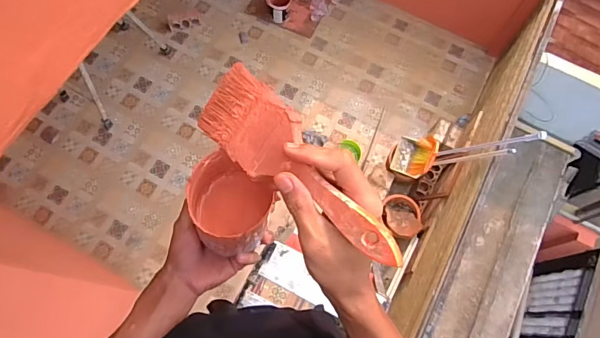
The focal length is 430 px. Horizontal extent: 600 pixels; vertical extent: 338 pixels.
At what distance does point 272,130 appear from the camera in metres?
0.337

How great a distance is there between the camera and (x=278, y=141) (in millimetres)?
337

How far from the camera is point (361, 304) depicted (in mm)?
351

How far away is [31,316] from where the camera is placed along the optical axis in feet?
4.121

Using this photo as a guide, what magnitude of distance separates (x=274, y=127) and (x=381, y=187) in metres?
2.545

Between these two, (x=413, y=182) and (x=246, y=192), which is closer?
(x=246, y=192)

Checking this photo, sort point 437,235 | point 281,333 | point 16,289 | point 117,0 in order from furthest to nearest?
point 437,235 → point 16,289 → point 281,333 → point 117,0

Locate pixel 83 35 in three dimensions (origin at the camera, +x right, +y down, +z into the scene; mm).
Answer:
(-129, -80, 257)

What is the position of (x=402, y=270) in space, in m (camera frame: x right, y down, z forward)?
(0.602, 0.596, 2.525)

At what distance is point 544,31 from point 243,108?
8.181 ft

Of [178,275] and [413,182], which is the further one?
[413,182]

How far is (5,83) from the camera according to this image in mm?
222

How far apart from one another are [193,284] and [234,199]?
0.110 meters

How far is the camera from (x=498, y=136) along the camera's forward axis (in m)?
2.211

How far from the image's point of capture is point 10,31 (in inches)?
8.27

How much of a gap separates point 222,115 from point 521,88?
7.508 ft

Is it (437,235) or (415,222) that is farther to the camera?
(415,222)

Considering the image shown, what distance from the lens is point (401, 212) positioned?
273.8cm

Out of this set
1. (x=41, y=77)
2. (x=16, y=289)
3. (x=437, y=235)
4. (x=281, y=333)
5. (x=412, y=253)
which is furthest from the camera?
(x=412, y=253)

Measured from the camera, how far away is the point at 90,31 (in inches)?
10.26

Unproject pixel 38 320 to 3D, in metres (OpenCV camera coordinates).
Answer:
(-0.776, 0.450, 1.277)

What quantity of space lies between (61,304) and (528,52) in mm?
2531

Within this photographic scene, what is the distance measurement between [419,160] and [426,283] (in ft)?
2.985
